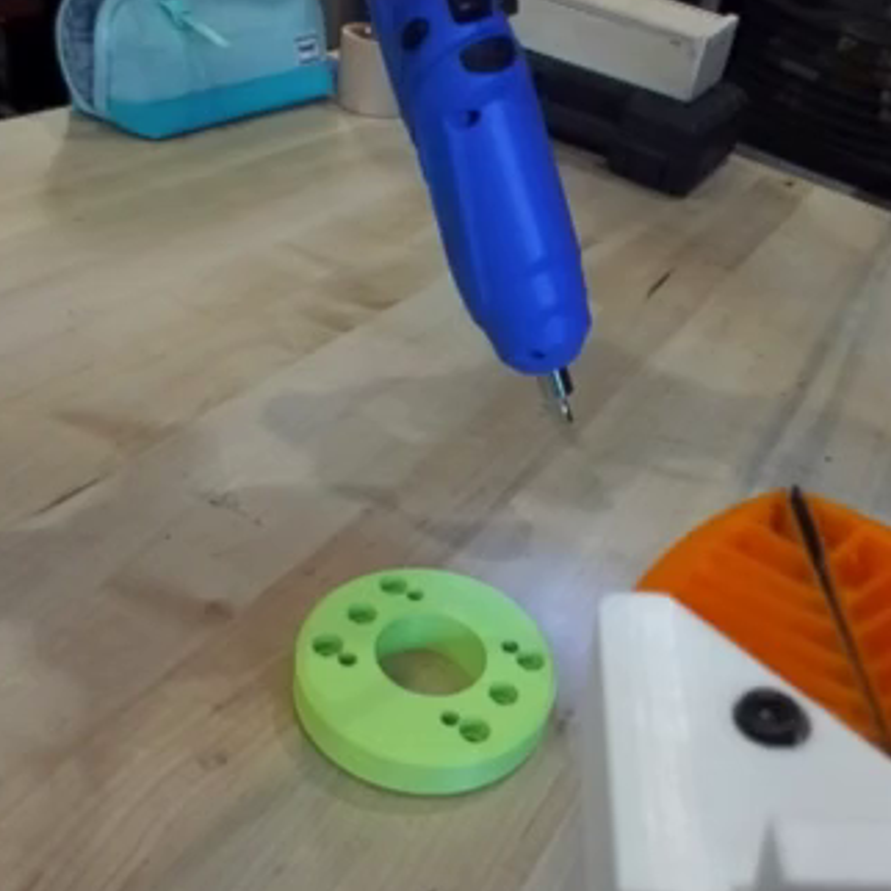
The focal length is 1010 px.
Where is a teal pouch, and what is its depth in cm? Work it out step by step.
Position in the image: (195, 37)
Endpoints: (60, 59), (325, 39)
Size in the image = sqrt((325 - 60)^2 + (59 - 39)^2) = 266 px
Real size: about 19.2 cm
Depth = focal length * real size / size in the image = 1010 * 19.2 / 266 = 72.9 cm
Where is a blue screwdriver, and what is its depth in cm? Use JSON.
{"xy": [480, 161], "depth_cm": 30.9}
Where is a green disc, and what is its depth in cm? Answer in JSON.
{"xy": [421, 673], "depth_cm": 35.0}
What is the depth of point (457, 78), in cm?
30.1
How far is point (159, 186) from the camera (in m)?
0.60
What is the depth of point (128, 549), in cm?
36.8
